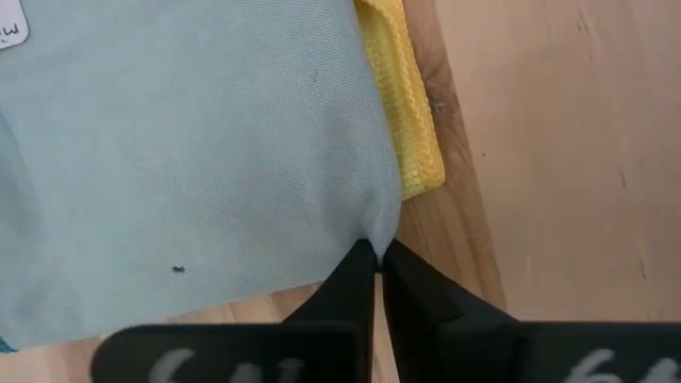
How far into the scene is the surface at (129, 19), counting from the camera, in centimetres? 12.5 centimetres
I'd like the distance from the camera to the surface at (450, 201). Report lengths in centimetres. 10.1 centimetres
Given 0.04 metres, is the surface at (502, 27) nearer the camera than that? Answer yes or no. no
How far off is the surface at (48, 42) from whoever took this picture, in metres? 0.134 metres
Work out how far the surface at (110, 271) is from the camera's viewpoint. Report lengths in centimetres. 14.3 centimetres
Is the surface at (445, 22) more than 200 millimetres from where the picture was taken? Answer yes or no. no
